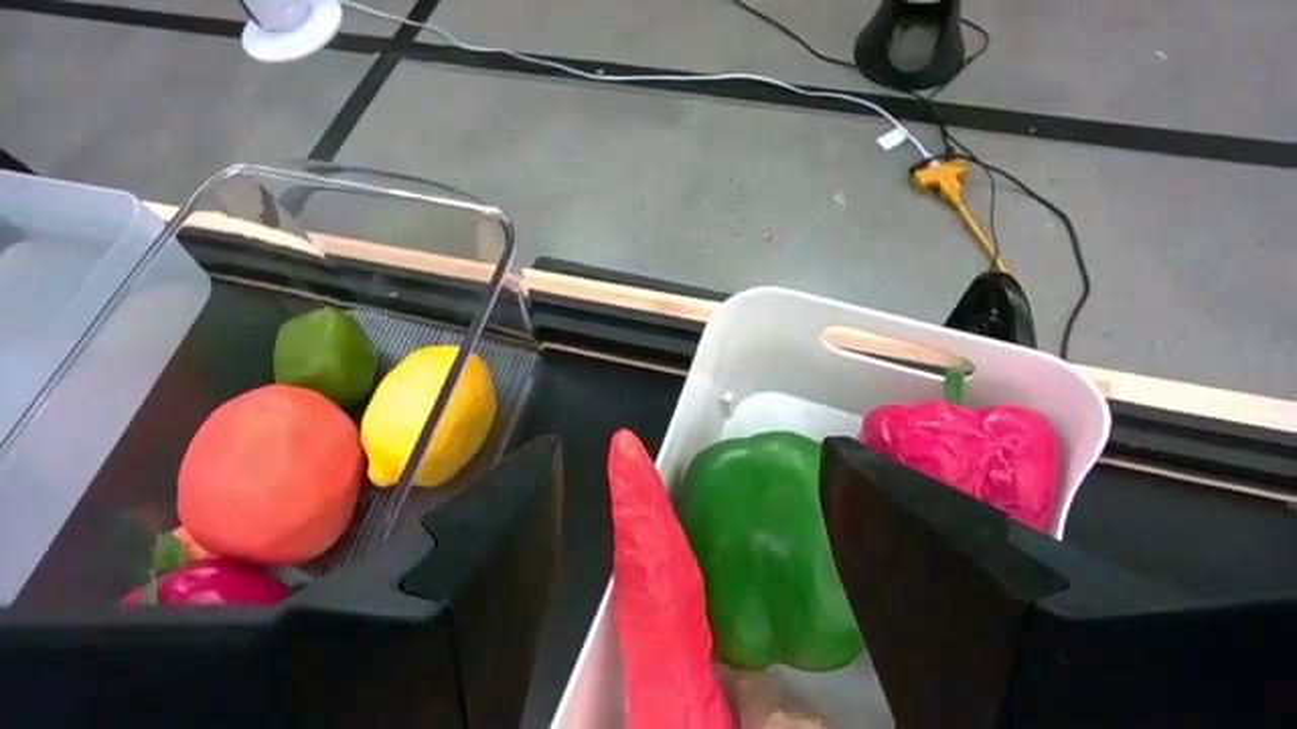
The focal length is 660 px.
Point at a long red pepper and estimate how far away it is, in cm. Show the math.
Pixel: (659, 604)
Edges: (615, 586), (700, 576)
Span in pixels = √((700 - 615)² + (586 - 576)²) = 86 px
True span ≈ 2.6 cm
Distance from the camera = focal length · true span / span in pixels = 660 · 2.6 / 86 = 20.0 cm
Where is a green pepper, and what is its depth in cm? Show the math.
Pixel: (781, 616)
Edges: (740, 439), (790, 664)
Span in pixels = √((790 - 740)² + (664 - 439)²) = 230 px
True span ≈ 7.7 cm
Distance from the camera = focal length · true span / span in pixels = 660 · 7.7 / 230 = 22.1 cm
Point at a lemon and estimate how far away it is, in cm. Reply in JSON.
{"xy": [402, 401], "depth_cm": 28.9}
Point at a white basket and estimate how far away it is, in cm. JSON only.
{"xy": [777, 381], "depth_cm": 29.1}
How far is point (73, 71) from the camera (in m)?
1.94
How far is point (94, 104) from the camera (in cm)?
185.7
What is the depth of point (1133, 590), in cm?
6.1
